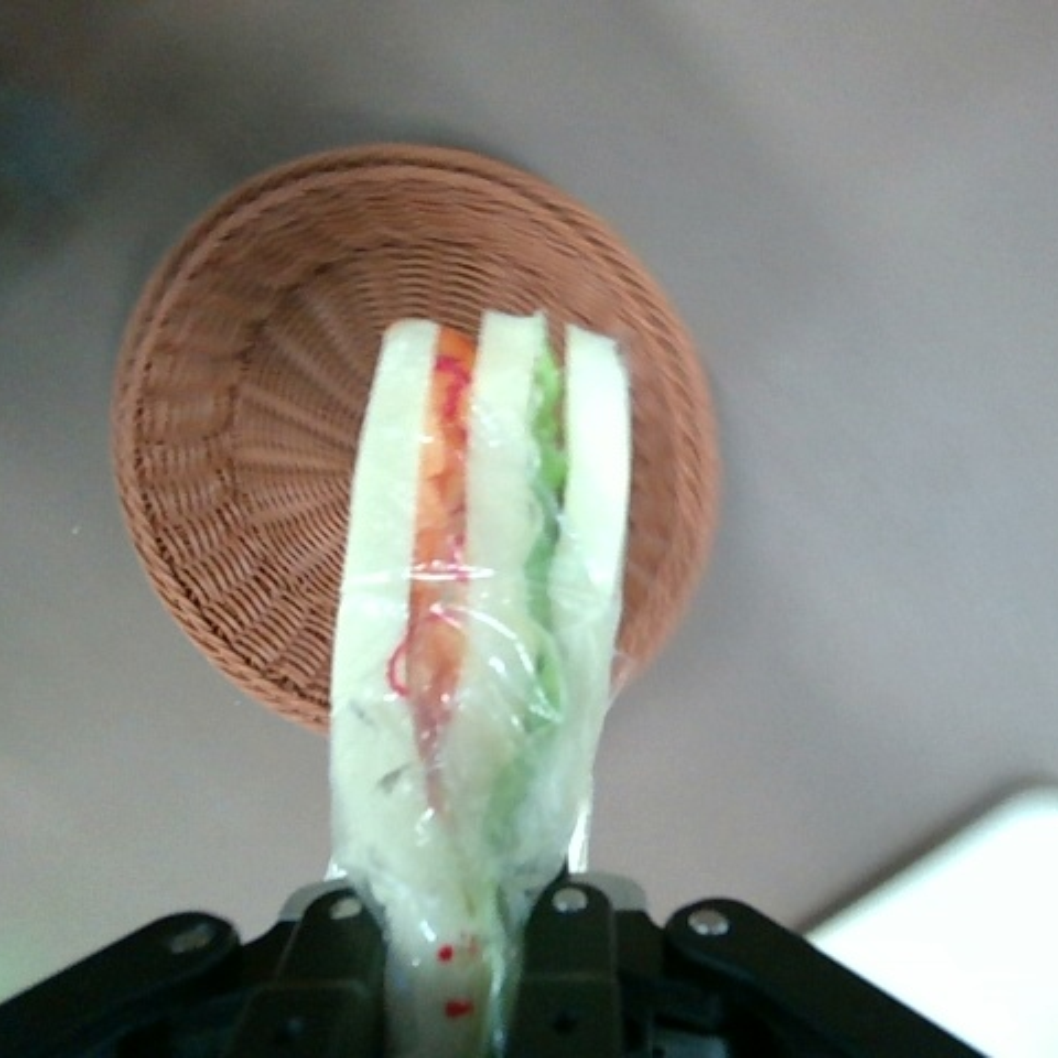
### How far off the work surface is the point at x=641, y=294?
5.5 cm

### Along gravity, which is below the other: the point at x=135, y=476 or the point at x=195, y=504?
the point at x=195, y=504

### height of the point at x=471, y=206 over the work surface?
4.3 cm

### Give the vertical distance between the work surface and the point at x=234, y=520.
2.6 cm

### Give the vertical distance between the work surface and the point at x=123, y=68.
0.0 cm

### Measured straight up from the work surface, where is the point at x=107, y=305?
0.0 cm

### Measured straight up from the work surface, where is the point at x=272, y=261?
3.4 cm

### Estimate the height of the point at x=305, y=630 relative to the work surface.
3.5 cm

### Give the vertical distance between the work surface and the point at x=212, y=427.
2.8 cm

